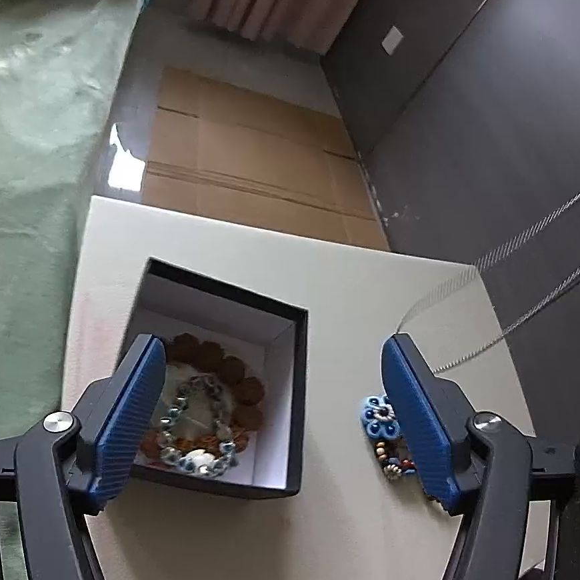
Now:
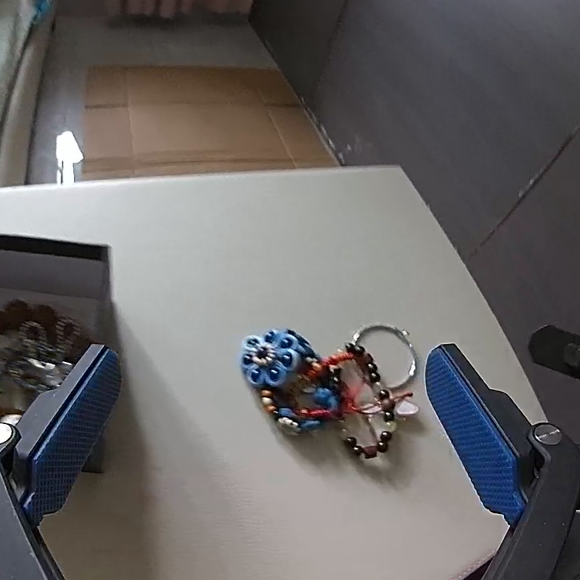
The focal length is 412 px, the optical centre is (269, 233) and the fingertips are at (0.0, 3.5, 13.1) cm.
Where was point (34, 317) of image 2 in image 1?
[202, 354]
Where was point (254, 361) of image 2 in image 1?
[375, 417]
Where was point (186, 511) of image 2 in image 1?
[313, 533]
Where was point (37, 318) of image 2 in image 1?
[206, 356]
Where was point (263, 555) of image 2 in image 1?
[363, 571]
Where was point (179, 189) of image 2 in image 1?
[304, 248]
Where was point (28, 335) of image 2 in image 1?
[199, 370]
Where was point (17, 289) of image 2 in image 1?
[180, 320]
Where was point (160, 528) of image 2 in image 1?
[291, 549]
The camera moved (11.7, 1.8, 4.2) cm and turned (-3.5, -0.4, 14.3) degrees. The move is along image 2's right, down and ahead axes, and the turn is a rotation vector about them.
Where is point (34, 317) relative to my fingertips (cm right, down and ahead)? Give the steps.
Match in image 1: (202, 354)
Lens distortion: too large to triangulate
Estimated depth ≈ 20.7 cm
Right of the camera ≈ -13.7 cm
Down from the camera ≈ 4.9 cm
Offset = (right, down, depth) - fingertips = (-13.7, 4.9, 20.7) - (0.0, 3.5, 13.1) = (-13.7, 1.4, 7.6) cm
Is that point where the fingertips would close? no
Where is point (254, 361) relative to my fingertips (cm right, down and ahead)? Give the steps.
Match in image 1: (375, 417)
Lens distortion: too large to triangulate
Estimated depth ≈ 23.5 cm
Right of the camera ≈ -0.9 cm
Down from the camera ≈ 7.6 cm
Offset = (right, down, depth) - fingertips = (-0.9, 7.6, 23.5) - (0.0, 3.5, 13.1) = (-0.9, 4.1, 10.4) cm
Is that point where the fingertips would close? no
